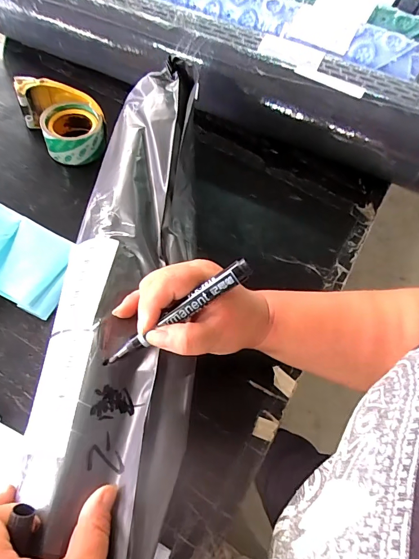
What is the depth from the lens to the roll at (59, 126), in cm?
55.9
